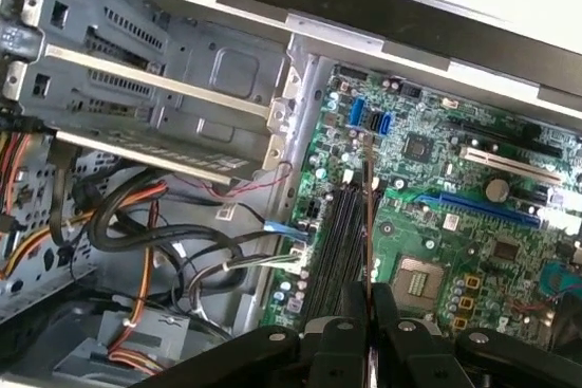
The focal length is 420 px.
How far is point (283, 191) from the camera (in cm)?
34.9
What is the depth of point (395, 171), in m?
0.345
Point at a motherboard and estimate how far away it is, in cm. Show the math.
Position in the image: (480, 186)
Opposite edges: (297, 192), (569, 255)
Apparent size = √((569 - 297)² + (255 - 192)²) = 279 px
True size ≈ 23.8 cm
Distance = focal length · true size / apparent size = 420 · 23.8 / 279 = 35.8 cm
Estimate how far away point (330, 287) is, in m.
0.343
